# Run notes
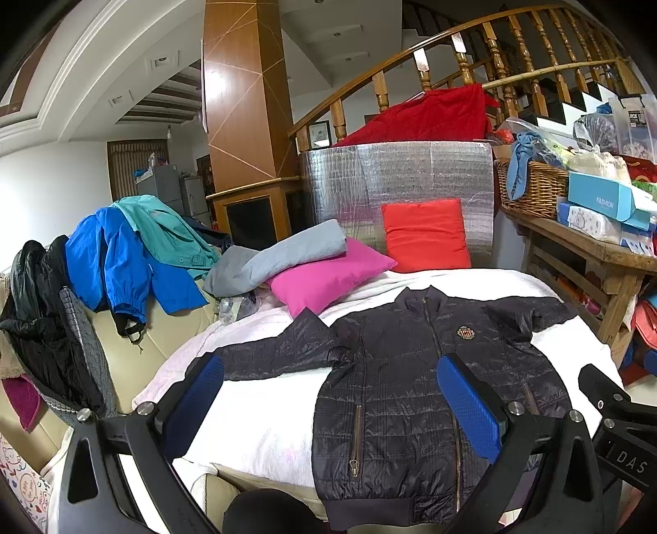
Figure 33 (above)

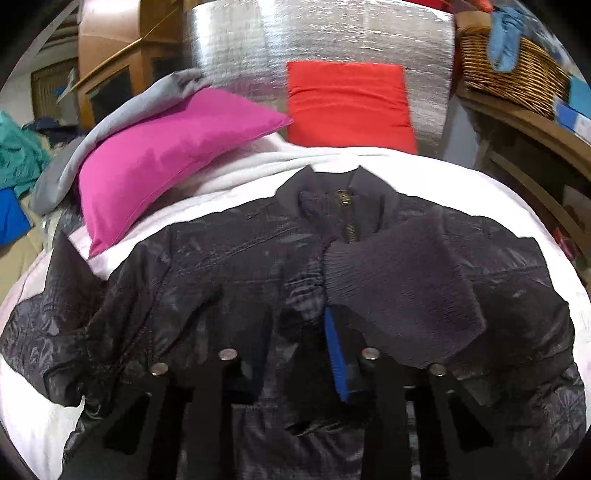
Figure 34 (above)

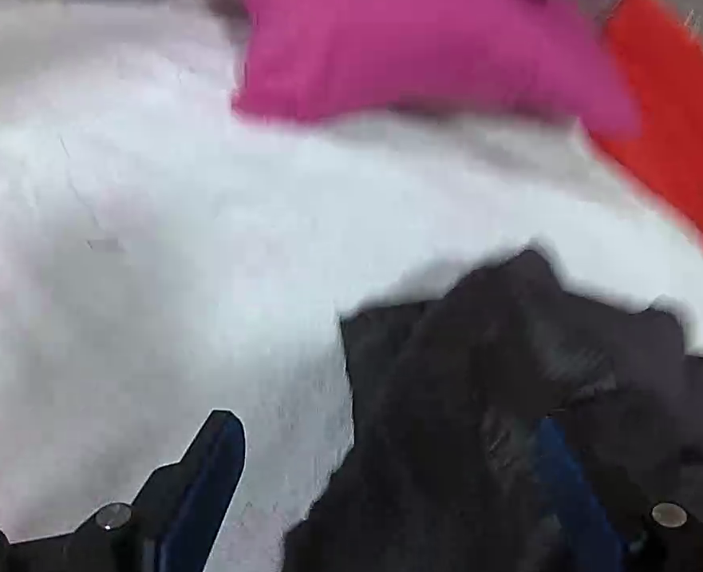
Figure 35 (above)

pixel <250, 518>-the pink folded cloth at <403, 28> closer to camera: pixel <250, 518>
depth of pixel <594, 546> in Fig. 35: 6.8 cm
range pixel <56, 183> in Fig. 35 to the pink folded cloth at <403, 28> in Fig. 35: 24.1 cm
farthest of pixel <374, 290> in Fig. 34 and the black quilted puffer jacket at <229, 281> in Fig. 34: the black quilted puffer jacket at <229, 281> in Fig. 34
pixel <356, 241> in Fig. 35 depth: 29.2 cm
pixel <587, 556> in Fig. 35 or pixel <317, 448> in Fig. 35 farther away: pixel <317, 448> in Fig. 35
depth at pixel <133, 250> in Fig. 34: 22.5 cm
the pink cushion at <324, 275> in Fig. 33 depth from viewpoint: 78.1 cm
